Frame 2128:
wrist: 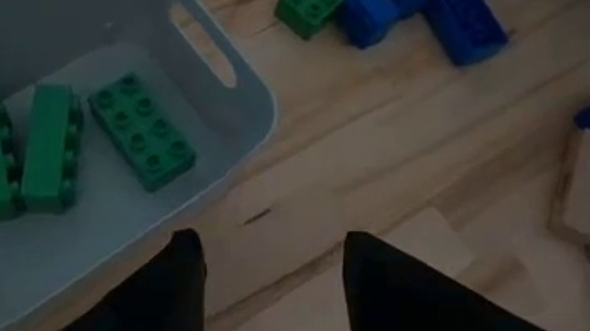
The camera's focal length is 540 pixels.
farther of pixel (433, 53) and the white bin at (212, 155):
Pixel (433, 53).
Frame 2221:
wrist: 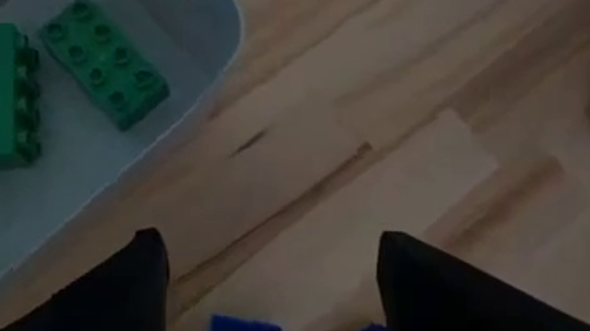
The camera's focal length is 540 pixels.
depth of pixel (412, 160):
295 mm.
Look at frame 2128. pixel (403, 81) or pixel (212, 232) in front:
Pixel (212, 232).
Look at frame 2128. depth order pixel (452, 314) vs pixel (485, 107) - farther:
Pixel (485, 107).
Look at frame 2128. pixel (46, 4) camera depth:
270 mm.
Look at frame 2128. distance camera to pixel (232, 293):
301 mm.
